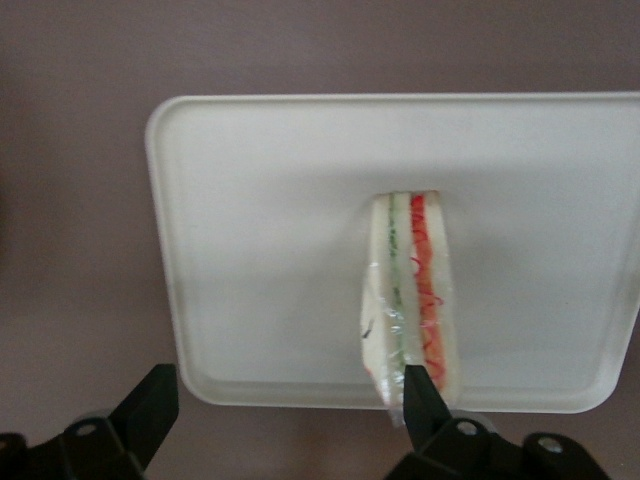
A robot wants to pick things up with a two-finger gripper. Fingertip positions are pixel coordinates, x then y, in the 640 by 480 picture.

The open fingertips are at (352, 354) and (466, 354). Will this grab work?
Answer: Yes

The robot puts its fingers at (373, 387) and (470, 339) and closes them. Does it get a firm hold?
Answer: Yes

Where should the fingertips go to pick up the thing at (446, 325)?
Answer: [[351, 306], [468, 313]]

